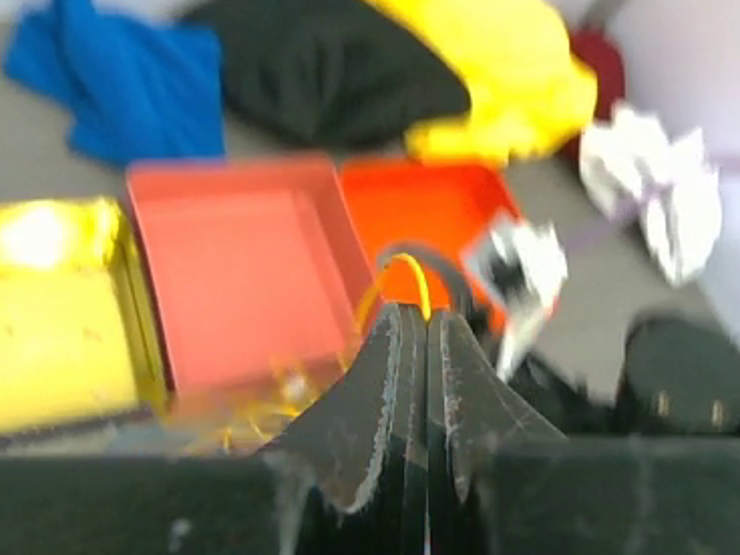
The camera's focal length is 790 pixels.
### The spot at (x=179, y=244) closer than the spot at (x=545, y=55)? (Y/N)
Y

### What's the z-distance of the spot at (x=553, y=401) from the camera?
41.5 centimeters

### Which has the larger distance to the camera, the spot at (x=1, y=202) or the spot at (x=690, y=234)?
the spot at (x=690, y=234)

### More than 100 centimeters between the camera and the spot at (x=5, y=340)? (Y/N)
N

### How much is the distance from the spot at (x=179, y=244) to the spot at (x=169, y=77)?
16.4 centimeters

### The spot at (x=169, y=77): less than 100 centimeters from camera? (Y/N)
Y

